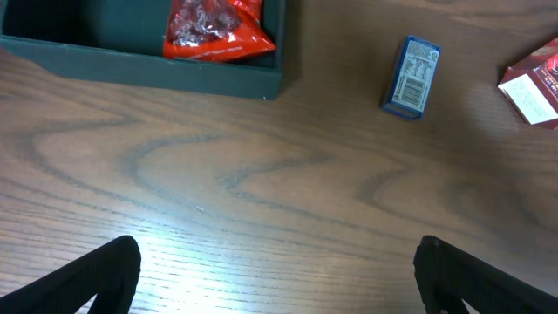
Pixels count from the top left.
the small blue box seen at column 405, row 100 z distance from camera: 11.0 in
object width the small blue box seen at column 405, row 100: 1.5 in
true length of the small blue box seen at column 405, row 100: 3.2 in
